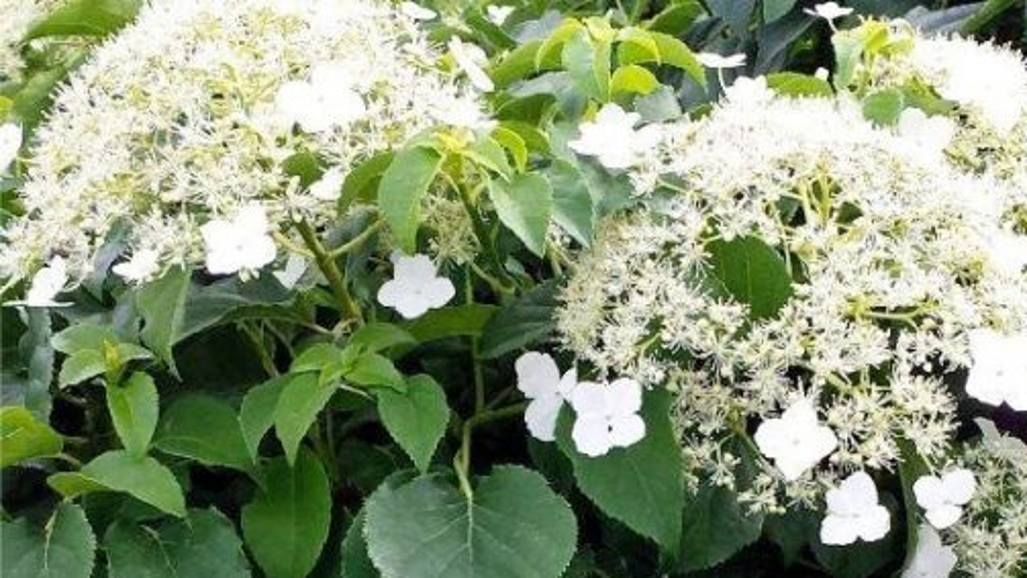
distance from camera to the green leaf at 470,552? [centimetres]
79.3
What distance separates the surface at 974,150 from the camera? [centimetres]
92.1
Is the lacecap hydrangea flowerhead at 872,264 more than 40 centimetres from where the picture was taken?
Yes
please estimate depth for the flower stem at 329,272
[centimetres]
85.1
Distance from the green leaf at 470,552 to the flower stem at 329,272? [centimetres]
12.2
